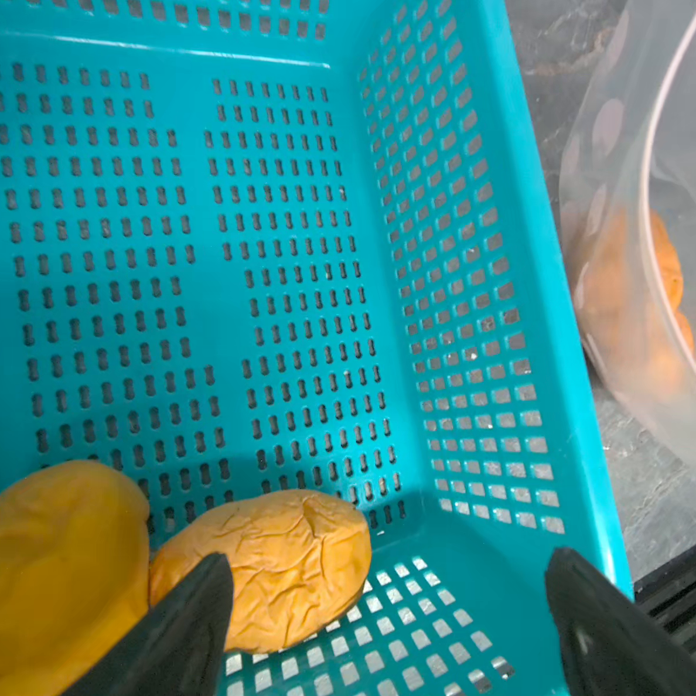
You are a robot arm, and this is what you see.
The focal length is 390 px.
Looking at the image, how far left or right of the fingertips is the teal basket at <193, 247>? Answer in cm. Roughly is fine. Return JSON. Count right as positive. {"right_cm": -10}
How far forward of the tool tip is the teal basket at <193, 247>, along the tool axis? Answer in cm. Roughly is fine. Return JSON. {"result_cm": 15}
